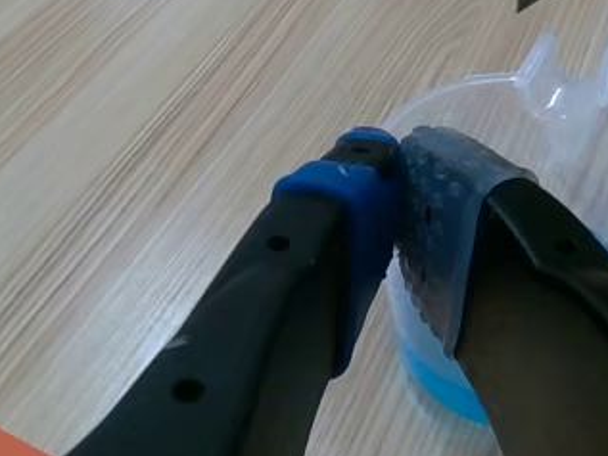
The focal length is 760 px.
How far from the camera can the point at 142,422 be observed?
62 millimetres

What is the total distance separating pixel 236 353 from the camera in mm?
70

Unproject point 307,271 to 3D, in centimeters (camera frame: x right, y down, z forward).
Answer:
(0.0, 0.5, 8.2)

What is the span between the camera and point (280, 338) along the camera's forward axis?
74 mm

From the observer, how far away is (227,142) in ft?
1.171

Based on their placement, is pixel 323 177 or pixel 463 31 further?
pixel 463 31

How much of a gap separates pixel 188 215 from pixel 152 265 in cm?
2.9

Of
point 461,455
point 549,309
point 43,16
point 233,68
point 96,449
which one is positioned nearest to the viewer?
point 96,449

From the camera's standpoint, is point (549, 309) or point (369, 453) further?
point (369, 453)

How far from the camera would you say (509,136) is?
251mm

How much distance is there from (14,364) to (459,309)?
0.753 feet

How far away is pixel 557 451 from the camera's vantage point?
8.2 centimetres

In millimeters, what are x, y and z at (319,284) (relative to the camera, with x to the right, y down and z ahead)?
(2, 6, 88)

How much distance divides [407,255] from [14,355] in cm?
21.7

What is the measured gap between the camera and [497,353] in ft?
0.313

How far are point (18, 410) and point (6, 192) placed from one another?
11.4 cm

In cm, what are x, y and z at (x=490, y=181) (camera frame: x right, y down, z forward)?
(2.4, -0.6, 9.8)

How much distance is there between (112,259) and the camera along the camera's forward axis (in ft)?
1.040

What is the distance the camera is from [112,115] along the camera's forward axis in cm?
37.7

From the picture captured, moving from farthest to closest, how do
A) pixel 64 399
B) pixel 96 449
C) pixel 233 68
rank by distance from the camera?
pixel 233 68 → pixel 64 399 → pixel 96 449

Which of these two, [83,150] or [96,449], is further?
[83,150]

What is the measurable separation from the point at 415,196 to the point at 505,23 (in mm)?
315

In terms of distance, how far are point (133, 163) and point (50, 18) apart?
14.6 cm
